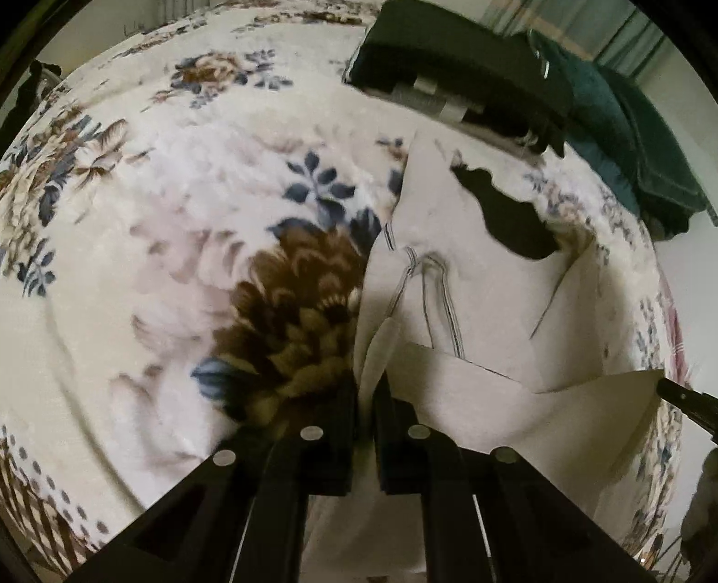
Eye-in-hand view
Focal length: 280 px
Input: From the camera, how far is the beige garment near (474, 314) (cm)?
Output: 19.0
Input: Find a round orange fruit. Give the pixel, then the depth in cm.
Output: Not in frame.
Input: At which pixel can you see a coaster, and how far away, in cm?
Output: Not in the image.
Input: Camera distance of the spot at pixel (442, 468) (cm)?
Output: 5.6
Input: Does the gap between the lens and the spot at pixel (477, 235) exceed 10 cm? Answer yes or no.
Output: Yes.
